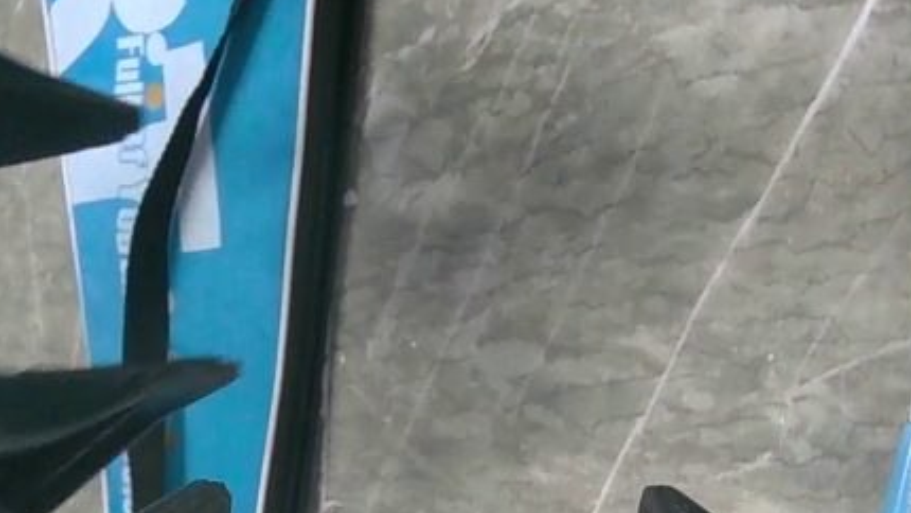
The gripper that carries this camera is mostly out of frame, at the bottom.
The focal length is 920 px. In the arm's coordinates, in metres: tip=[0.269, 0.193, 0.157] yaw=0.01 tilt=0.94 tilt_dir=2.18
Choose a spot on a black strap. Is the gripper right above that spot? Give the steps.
Black strap: pixel (147, 266)
Where the gripper would land: (758, 391)
Error right in the image ≈ -0.255 m
Error up in the image ≈ 0.034 m
Image right, in the arm's axes = (cos(yaw), sin(yaw)) = (cos(0.01), sin(0.01)) = (1.000, 0.010)
Image up, in the arm's axes = (-sin(yaw), cos(yaw)) = (-0.010, 1.000)
Move = error right × image right + error up × image up = -0.255 × (1.000, 0.010) + 0.034 × (-0.010, 1.000) = (-0.255, 0.031) m
Goal = tip + move = (0.269, 0.193) + (-0.255, 0.031) = (0.014, 0.224) m
Distance to move = √((-0.255)² + 0.031²) = 0.257 m
Lined up (within 0.02 m)? 0.257 ≥ 0.02, so no
